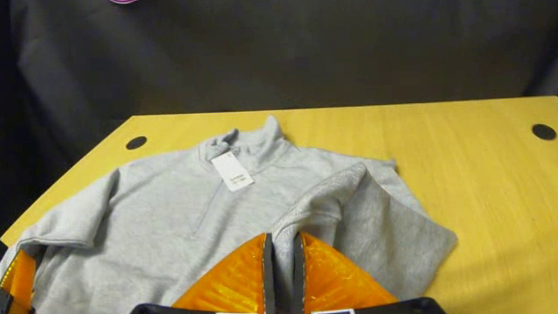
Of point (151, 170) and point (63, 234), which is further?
point (151, 170)

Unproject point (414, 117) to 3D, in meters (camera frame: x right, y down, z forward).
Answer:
(0.255, -0.076, 0.479)

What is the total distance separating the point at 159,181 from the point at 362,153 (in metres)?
0.338

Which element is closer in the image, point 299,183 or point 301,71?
point 299,183

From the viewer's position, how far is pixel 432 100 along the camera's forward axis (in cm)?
50.1

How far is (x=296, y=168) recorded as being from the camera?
1.390 feet

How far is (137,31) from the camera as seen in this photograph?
0.532 meters

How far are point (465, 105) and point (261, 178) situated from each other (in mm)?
436

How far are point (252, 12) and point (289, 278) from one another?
50.5cm

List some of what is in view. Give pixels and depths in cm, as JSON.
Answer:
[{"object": "wooden counter", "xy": [508, 193], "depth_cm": 28.9}, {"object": "grey garment", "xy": [176, 219], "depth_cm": 36.7}]

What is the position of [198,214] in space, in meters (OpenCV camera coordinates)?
(-0.110, 0.093, 0.371)

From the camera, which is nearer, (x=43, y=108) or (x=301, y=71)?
(x=301, y=71)

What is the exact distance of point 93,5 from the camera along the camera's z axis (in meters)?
0.492

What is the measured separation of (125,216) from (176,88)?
1.270 ft

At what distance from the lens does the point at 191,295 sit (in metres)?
0.085

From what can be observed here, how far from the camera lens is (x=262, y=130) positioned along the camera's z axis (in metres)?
0.507

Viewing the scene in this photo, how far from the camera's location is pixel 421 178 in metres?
0.363

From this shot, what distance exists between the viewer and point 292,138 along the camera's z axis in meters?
0.509
